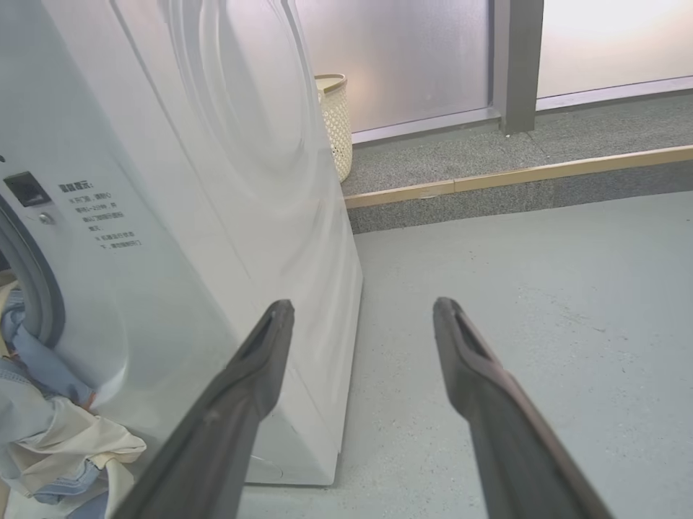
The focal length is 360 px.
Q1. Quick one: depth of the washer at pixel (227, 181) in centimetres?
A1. 29.5 cm

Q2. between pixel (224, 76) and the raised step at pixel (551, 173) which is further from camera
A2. the raised step at pixel (551, 173)

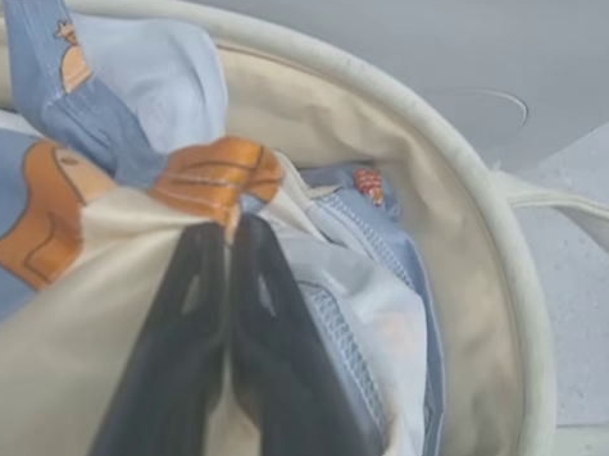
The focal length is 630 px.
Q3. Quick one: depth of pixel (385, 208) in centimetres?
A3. 30.0 cm

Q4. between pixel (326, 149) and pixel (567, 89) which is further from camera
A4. pixel (567, 89)

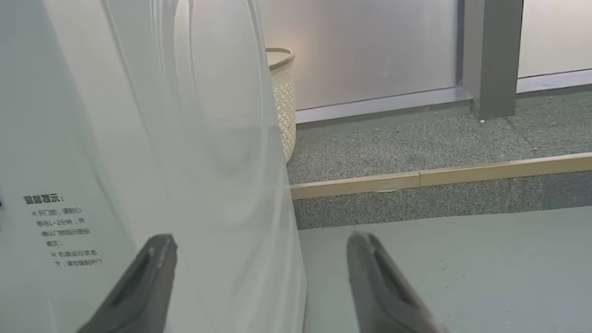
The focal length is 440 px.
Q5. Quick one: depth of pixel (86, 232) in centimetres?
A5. 22.7 cm

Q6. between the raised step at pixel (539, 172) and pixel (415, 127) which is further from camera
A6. pixel (415, 127)

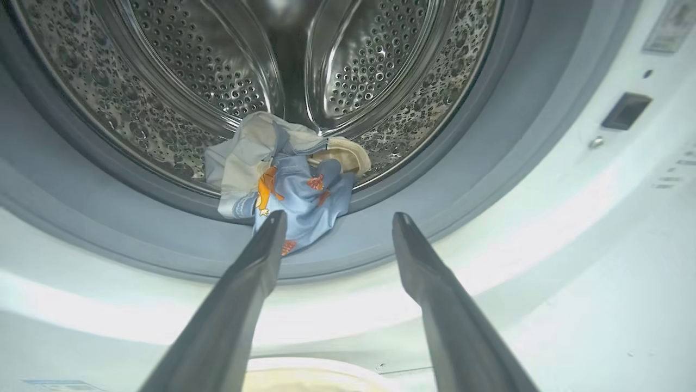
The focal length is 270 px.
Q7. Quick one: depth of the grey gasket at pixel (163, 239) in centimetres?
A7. 19.3 cm

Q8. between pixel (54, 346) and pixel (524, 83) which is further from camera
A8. pixel (54, 346)

